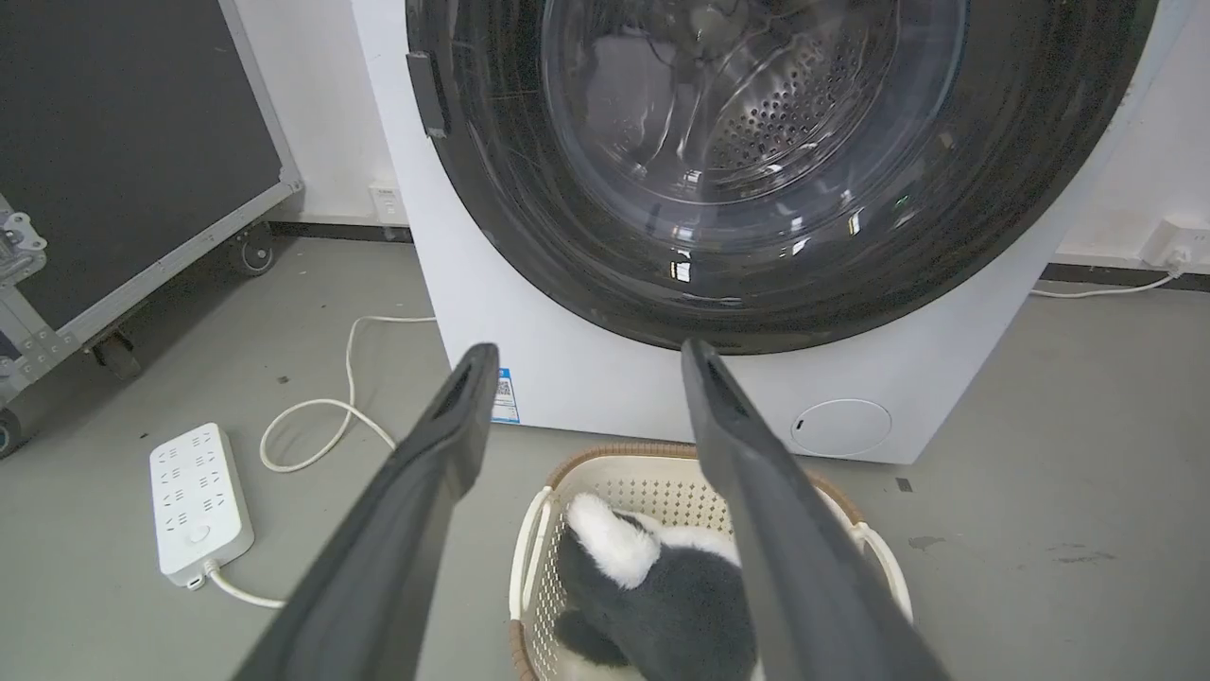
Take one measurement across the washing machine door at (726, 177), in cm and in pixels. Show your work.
True size ≈ 47.0 cm
Edges: (449, 177), (1071, 177)
Apparent size = 1071 − 449 = 622 px
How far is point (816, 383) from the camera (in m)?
0.52
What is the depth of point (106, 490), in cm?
62.2
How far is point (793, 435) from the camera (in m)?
0.58
